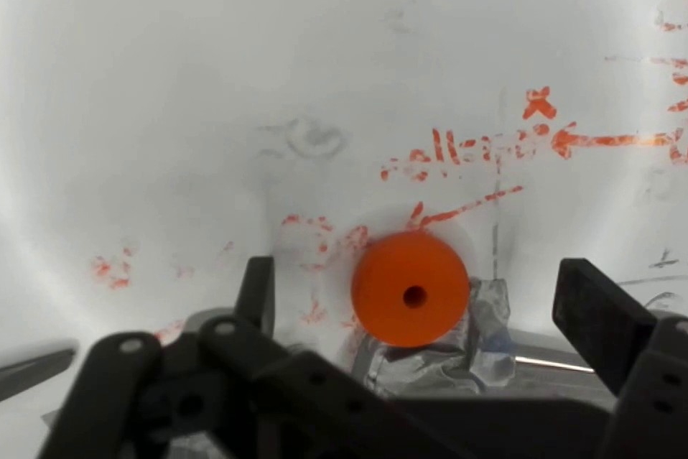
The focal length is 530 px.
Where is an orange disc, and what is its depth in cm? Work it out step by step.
Location: (409, 285)
Opposite edges: (356, 315), (462, 263)
Span in pixels = √((462 − 356)² + (315 − 263)²) = 118 px
Actual span ≈ 3.7 cm
Distance = focal length × actual span ÷ span in pixels = 530 × 3.7 ÷ 118 = 16.6 cm
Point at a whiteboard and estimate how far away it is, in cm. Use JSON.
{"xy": [173, 113], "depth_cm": 15.5}
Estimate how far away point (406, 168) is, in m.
0.165
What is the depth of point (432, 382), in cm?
18.5
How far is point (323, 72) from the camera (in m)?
0.153
